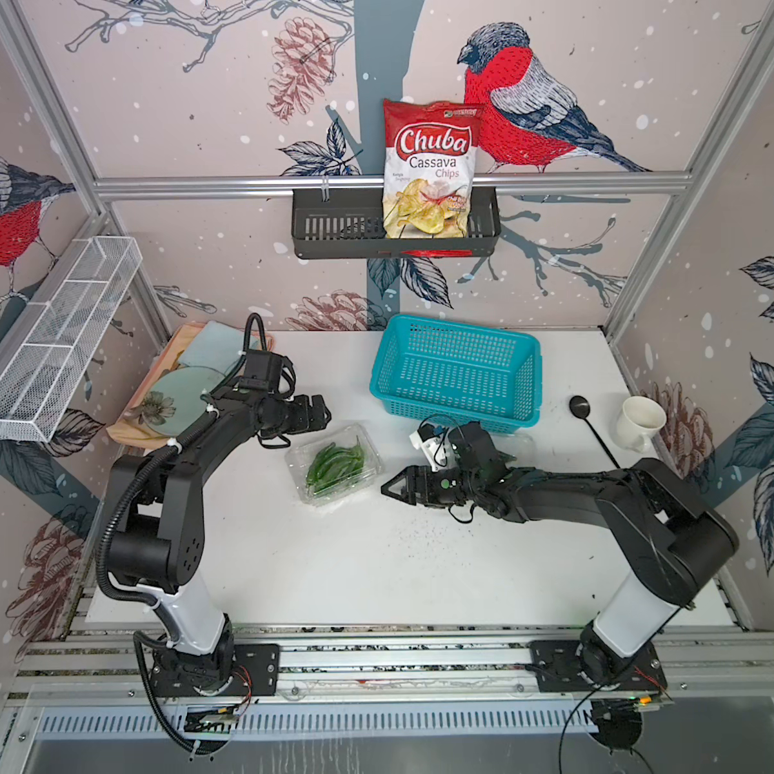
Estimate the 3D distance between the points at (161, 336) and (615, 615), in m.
1.13
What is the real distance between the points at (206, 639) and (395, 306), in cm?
84.7
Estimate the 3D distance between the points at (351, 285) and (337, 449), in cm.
42.8
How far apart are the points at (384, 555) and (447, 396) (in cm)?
39.6
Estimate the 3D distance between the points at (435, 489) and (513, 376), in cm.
44.0
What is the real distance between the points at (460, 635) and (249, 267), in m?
0.89
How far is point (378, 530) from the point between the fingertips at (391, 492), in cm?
8.2
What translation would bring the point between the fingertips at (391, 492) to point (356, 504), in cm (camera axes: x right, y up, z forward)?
-6.8, -3.6, 5.2
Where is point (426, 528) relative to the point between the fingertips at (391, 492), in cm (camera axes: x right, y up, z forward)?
6.6, -7.3, 1.5
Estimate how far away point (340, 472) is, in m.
0.96
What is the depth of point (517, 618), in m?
0.81
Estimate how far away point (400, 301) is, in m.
1.21
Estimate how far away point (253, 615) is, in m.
0.82
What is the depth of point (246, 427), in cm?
65.6
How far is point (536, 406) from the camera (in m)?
0.95
